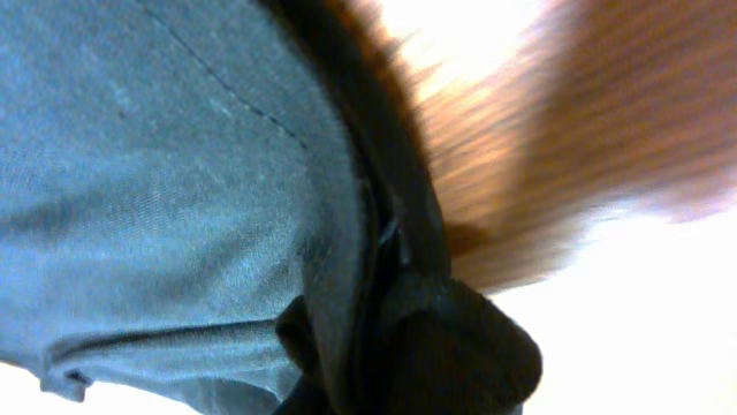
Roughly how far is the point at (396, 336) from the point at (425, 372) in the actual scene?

1.1 centimeters

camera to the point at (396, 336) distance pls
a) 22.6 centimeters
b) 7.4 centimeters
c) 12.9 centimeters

b

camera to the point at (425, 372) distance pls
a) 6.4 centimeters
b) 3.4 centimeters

a

